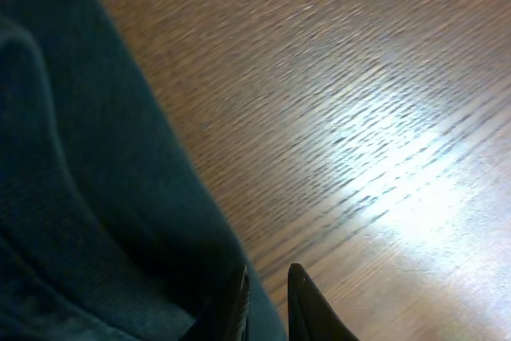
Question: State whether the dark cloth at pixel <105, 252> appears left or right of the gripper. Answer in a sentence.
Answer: With the gripper as reference, the dark cloth at pixel <105, 252> sits to the left.

